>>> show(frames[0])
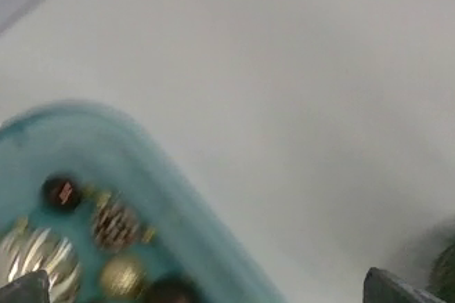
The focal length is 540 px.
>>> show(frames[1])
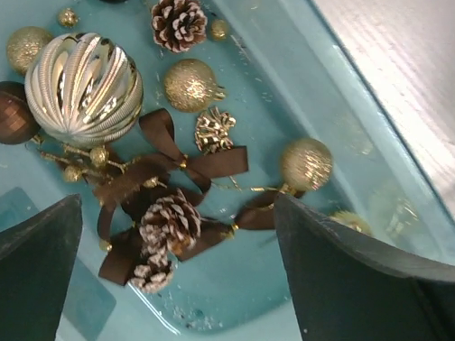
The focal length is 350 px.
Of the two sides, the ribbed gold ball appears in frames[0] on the left.
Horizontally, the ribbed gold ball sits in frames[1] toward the left.
